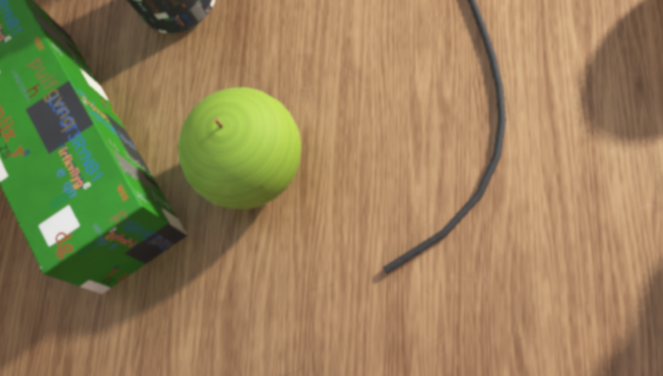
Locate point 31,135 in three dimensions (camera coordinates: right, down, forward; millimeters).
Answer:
(-189, -33, 439)

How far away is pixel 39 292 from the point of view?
0.482 metres

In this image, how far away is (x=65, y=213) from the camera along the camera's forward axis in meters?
0.416

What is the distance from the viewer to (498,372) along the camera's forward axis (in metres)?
0.409

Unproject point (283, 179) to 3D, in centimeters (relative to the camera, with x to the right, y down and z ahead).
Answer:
(-3.0, -0.5, 43.0)

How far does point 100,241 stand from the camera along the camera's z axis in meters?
0.415

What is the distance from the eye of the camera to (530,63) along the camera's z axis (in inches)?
18.39

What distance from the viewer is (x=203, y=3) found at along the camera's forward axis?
1.678ft

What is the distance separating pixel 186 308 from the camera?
458 millimetres

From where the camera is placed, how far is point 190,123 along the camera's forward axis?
0.425 m

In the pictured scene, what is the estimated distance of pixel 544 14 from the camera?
47.7 cm

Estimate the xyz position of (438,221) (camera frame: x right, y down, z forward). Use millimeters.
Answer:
(70, 21, 445)
